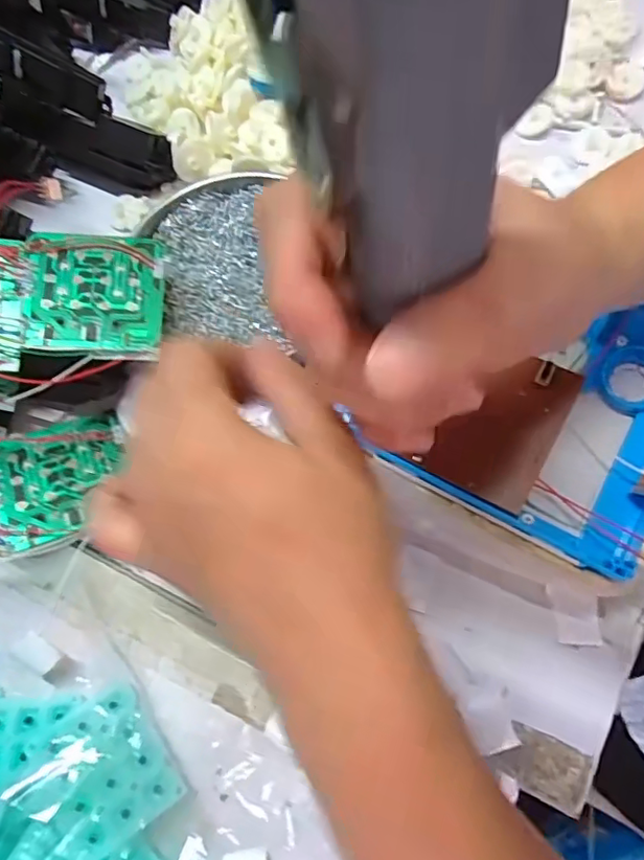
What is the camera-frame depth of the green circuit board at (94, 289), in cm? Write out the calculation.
Edges: (25, 300), (164, 300)
True size across the view ≈ 7.5 cm
Apparent size = 164 - 25 = 139 px
Focal length ≈ 590 px
Distance = focal length × true size / apparent size = 590 × 7.5 / 139 = 31.8 cm
